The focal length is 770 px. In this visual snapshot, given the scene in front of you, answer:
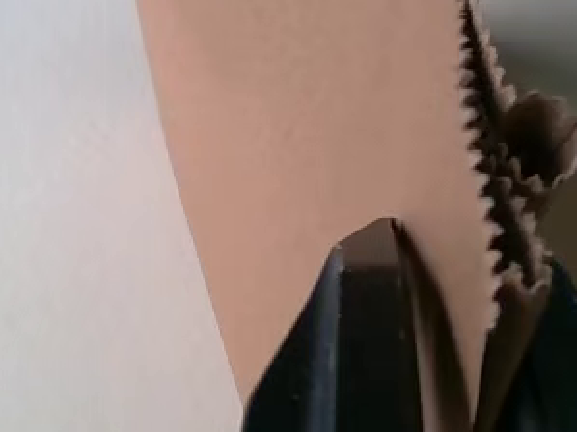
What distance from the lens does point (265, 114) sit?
0.123 m

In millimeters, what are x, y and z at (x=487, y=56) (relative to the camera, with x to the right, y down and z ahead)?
(18, -15, 69)

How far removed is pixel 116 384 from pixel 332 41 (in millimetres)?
134

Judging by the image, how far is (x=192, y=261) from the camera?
220 millimetres

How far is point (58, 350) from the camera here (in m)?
0.208

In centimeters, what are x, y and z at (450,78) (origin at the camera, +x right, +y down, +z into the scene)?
(1.5, -1.3, 7.1)

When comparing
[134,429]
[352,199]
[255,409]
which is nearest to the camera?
[255,409]

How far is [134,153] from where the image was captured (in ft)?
0.812

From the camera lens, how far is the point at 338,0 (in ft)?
0.298

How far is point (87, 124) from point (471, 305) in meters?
0.210

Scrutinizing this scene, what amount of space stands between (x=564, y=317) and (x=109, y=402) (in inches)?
5.98

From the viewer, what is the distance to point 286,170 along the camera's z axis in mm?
117

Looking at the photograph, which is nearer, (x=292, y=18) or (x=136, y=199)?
(x=292, y=18)

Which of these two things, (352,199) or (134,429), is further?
(134,429)

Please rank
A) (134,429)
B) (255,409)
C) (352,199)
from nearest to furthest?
(255,409)
(352,199)
(134,429)

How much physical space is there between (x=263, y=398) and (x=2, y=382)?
15.9 centimetres

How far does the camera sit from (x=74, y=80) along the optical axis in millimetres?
271

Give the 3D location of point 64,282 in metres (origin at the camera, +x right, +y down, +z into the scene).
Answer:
(-0.063, 0.019, 0.221)

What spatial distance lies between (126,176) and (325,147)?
150 millimetres

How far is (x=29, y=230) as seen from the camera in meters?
0.233

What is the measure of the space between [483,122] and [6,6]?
10.71 inches

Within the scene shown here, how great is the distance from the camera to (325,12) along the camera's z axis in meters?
0.095
